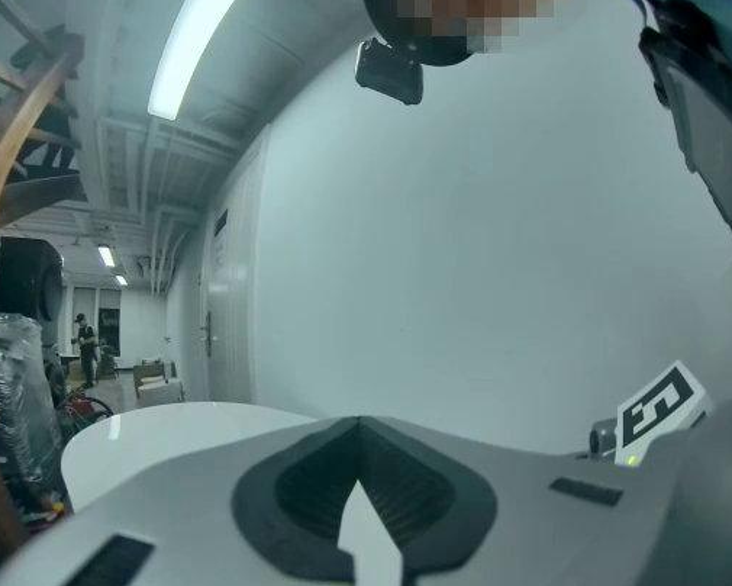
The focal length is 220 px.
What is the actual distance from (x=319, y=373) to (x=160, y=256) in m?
3.010

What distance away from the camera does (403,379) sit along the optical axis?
38.0 cm

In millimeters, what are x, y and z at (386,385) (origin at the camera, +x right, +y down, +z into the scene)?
(41, 179, 401)

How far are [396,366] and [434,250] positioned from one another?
0.219 meters

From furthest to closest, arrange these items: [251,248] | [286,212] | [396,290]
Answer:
[251,248] > [286,212] > [396,290]

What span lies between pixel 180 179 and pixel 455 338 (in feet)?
6.821

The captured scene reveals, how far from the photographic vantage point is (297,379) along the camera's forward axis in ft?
1.892

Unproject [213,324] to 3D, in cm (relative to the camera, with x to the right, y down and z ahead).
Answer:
(-91.0, 17.4, 112.8)

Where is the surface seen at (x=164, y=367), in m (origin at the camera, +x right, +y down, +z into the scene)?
(-2.651, 0.934, 2.115)

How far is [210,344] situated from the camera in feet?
3.841

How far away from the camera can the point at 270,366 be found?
0.678 m

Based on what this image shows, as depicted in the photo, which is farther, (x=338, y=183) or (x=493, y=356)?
(x=338, y=183)

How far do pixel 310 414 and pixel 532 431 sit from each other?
51.6cm

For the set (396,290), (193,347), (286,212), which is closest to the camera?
(396,290)

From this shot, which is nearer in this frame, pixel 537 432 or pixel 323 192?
pixel 537 432

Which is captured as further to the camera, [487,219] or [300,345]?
[300,345]

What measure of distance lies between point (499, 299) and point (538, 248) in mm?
93

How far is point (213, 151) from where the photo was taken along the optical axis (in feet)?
3.420

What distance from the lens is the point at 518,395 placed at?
0.857 ft

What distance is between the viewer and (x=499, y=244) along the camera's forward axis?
299 mm

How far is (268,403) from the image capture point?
678 mm

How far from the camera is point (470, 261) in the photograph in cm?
32.5

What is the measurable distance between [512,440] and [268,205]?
0.932 m
